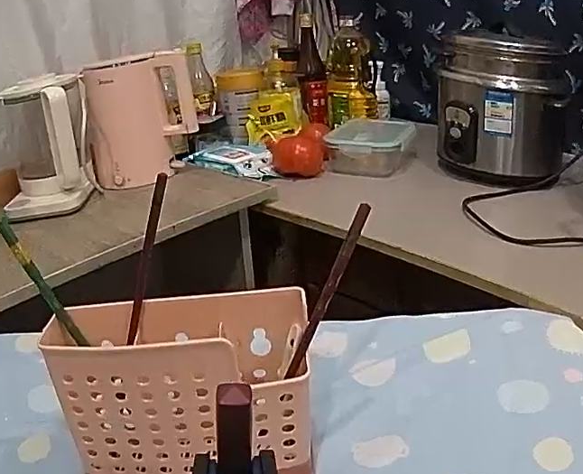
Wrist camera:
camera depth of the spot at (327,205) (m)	0.90
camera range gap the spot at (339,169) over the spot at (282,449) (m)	0.65
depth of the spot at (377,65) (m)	1.18
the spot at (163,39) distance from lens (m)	1.15
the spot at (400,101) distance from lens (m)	1.45
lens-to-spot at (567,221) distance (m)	0.81
